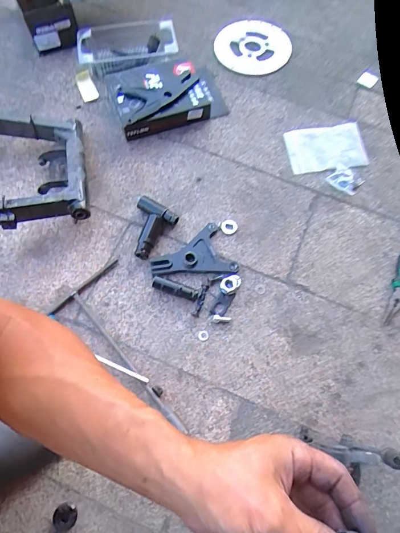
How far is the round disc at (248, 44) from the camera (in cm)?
78.6
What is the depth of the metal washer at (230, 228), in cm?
61.8
